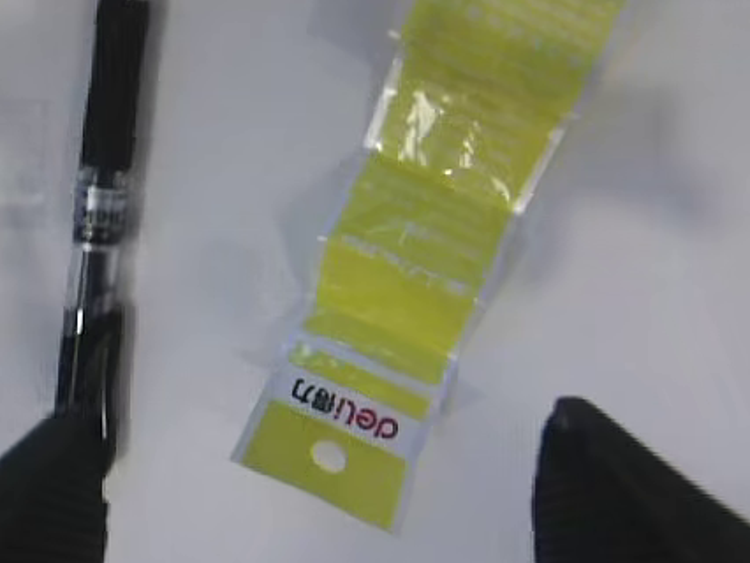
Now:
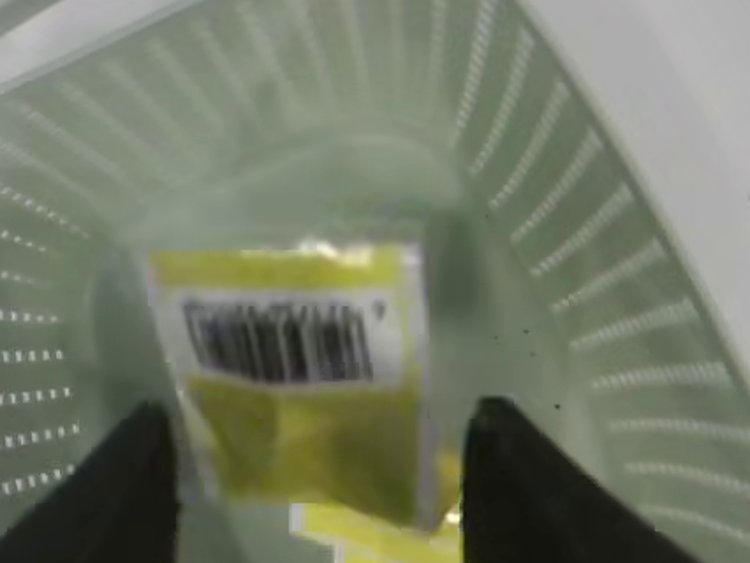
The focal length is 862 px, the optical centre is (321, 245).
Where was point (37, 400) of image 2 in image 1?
out of view
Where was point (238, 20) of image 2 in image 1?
out of view
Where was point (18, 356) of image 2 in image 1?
out of view
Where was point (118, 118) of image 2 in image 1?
out of view
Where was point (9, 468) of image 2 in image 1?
out of view
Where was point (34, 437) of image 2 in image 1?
out of view
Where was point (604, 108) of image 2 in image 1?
out of view
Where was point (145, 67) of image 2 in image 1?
out of view
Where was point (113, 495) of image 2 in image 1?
on the gripper
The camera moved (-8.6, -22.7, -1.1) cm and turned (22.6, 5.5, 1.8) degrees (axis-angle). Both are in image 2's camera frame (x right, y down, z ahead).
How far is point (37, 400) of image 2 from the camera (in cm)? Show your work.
In image 1: out of view, so can't triangulate
Depth by eye ≈ 22.8 cm
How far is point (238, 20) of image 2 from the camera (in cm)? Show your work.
In image 1: out of view, so can't triangulate
Depth by eye ≈ 19.5 cm
